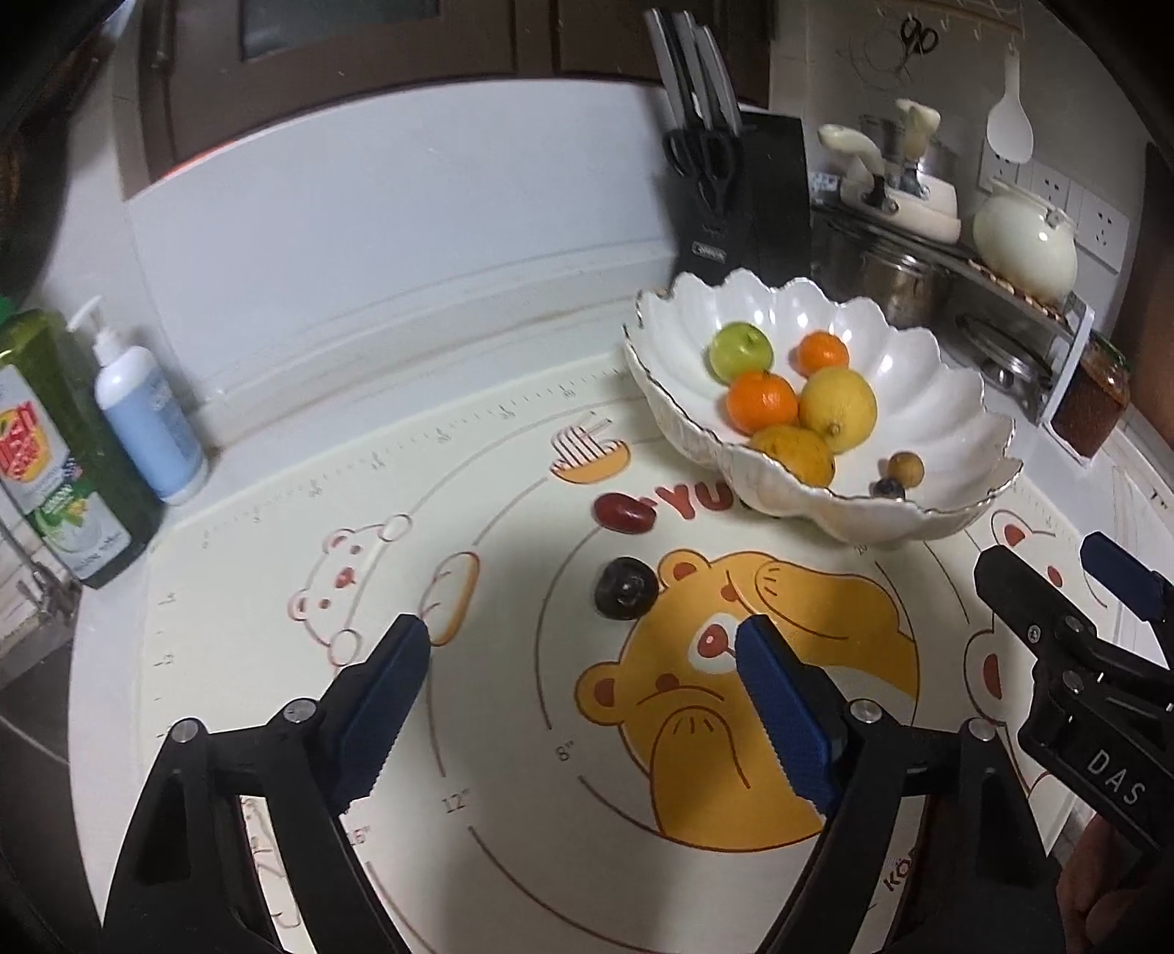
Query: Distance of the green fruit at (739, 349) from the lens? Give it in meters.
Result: 0.298 meters
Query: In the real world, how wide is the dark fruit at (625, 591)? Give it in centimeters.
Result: 2.7 centimeters
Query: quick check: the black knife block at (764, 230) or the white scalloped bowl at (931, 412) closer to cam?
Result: the white scalloped bowl
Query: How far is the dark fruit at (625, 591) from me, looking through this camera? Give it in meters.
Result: 0.194 meters
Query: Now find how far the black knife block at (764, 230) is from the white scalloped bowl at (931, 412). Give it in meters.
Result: 0.232 meters
